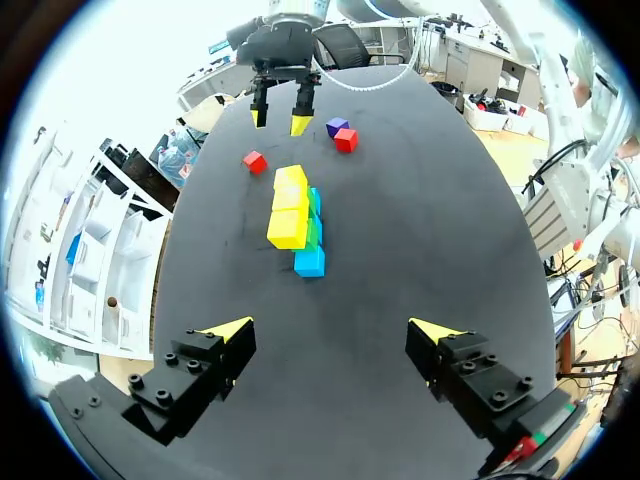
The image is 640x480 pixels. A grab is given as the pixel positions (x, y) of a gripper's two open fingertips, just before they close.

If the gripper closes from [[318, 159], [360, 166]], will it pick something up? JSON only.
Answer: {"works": false, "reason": "misses"}

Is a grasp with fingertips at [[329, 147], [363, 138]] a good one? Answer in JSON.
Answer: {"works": true}

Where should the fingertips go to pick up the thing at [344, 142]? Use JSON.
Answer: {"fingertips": [[327, 147], [366, 140]]}

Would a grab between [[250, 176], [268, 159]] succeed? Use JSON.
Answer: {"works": true}

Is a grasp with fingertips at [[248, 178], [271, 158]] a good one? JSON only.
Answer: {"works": true}

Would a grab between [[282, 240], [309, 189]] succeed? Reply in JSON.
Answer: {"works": false, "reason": "too_narrow"}

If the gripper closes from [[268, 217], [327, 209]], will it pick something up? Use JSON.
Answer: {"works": true}

